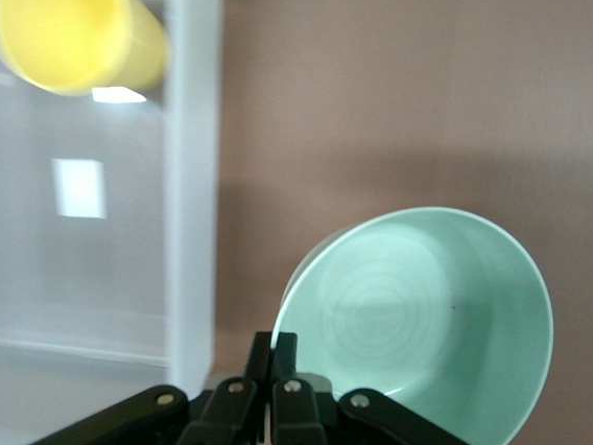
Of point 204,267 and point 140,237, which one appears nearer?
point 204,267

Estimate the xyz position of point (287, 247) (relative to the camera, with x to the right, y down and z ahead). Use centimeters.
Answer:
(-0.7, 1.9, 31.7)

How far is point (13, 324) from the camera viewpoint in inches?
13.99

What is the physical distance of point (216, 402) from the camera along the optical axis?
109 mm

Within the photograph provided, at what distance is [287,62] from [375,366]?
21.0 centimetres

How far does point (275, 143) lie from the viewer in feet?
0.987

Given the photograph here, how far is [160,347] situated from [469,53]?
0.333m

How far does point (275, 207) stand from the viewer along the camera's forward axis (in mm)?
311

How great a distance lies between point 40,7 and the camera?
9.48 inches

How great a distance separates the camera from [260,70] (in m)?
0.290

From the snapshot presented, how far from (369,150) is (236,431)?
0.775ft

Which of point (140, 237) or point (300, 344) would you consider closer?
point (300, 344)

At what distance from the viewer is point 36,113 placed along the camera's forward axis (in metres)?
0.313

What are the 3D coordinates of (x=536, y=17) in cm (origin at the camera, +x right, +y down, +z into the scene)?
(16.1, -13.8, 26.6)

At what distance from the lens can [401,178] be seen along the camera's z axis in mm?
297

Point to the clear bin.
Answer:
(193, 171)

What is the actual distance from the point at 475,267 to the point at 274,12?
0.217 meters

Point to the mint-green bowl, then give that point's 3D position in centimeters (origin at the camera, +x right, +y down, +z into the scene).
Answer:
(432, 319), at (7.2, 5.1, 21.2)

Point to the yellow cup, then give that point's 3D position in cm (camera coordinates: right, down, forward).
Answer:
(68,25), at (-15.1, -13.0, 26.5)

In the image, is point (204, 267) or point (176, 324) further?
point (204, 267)
